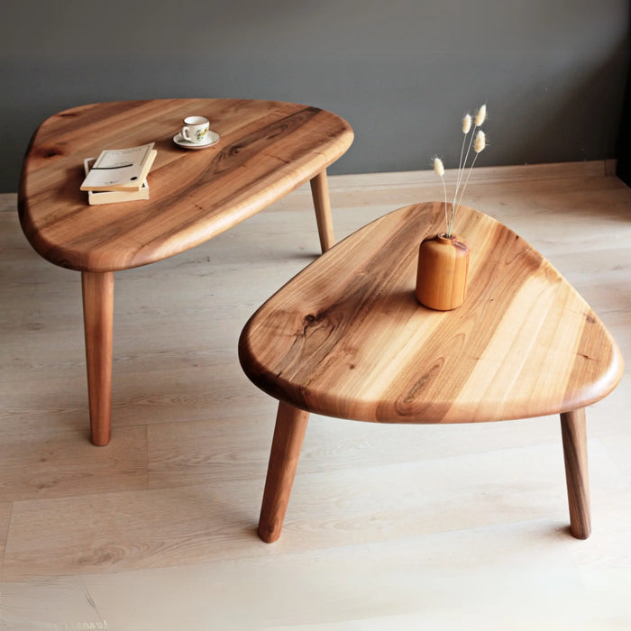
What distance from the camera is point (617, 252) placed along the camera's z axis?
2230 millimetres

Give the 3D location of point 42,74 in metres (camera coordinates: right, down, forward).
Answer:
(-0.88, -0.78, 2.27)

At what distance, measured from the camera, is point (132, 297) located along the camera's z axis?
6.68 ft

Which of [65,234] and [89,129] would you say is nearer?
[65,234]

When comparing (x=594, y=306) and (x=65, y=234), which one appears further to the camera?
(x=594, y=306)

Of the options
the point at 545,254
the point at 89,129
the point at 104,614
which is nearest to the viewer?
the point at 104,614

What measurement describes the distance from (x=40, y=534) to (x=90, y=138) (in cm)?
100

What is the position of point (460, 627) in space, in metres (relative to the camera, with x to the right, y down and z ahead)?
(0.25, 0.54, 1.22)

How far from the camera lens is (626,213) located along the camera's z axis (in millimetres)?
2453

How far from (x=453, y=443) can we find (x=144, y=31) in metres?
1.62

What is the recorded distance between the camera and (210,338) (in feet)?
6.18

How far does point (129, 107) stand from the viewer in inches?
80.0

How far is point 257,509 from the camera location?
56.3 inches

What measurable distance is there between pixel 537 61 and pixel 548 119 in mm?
221

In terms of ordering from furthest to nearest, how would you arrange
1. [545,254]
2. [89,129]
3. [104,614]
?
[545,254]
[89,129]
[104,614]

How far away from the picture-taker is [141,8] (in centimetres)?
222

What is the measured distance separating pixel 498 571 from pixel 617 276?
1153mm

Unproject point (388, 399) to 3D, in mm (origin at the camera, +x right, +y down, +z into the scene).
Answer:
(112, 130, 1092)

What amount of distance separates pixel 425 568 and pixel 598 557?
327mm

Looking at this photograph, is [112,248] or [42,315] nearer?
[112,248]

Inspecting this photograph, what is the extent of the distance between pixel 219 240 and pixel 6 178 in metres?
0.78

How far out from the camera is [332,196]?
258 cm

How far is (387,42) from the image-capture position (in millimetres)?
2373
